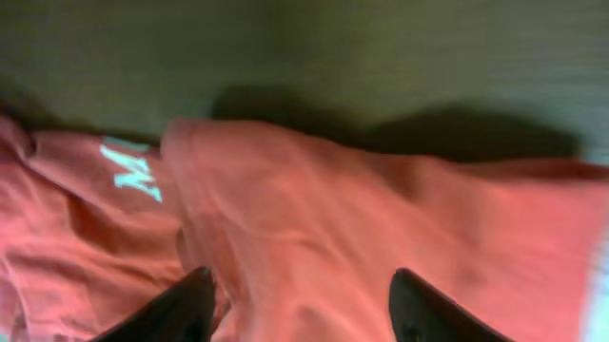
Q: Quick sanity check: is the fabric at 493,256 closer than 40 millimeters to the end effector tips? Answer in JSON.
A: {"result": false}
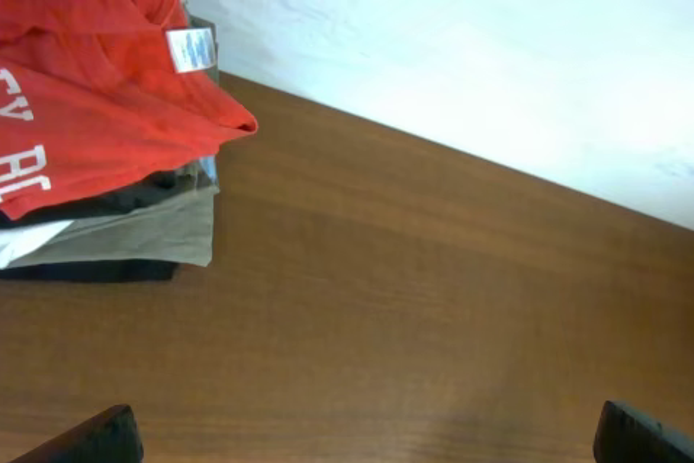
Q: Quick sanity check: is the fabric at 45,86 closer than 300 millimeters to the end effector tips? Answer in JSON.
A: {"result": false}
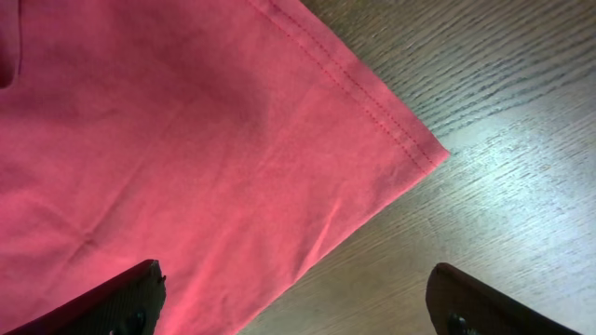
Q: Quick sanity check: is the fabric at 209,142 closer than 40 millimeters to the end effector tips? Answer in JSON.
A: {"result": false}
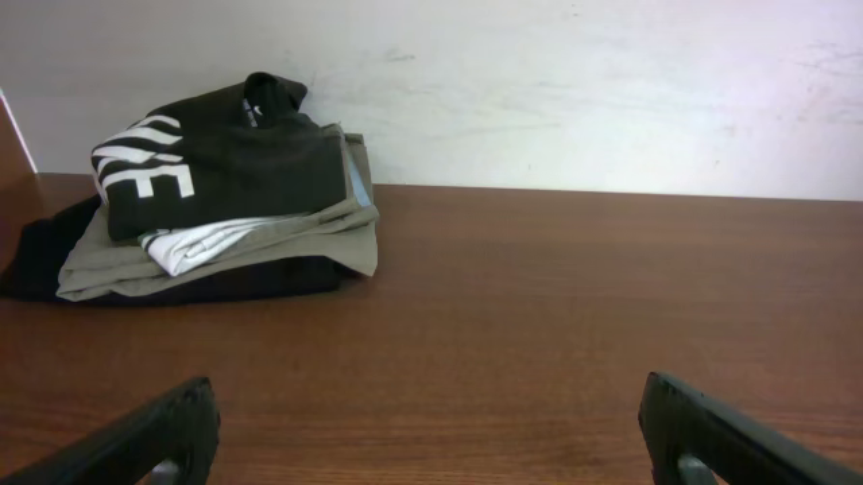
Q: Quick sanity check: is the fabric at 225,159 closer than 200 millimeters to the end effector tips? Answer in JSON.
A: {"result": false}
